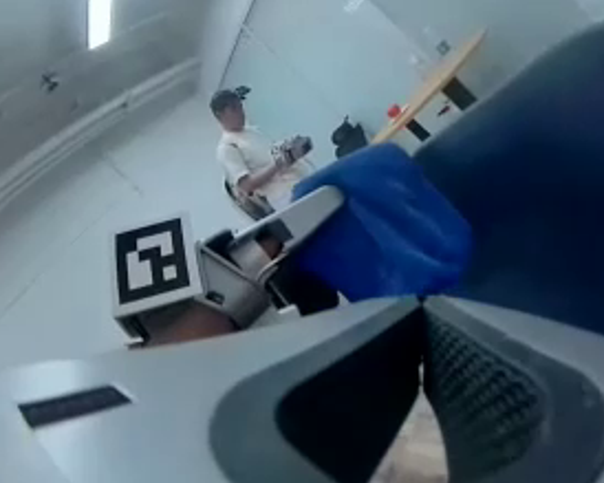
Query: Along the viewing direction, how far away is the spot at (538,155)?
Result: It's about 0.20m away.
Query: Compare the depth of the spot at (552,84) and the cloth @ (382,217). Which is farther?
Result: The cloth @ (382,217) is the farther one.
Query: Could you estimate how far the spot at (296,111) is from the camera?
Result: Approximately 3.27m.
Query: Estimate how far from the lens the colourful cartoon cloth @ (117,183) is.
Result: There isn't a colourful cartoon cloth in this view.
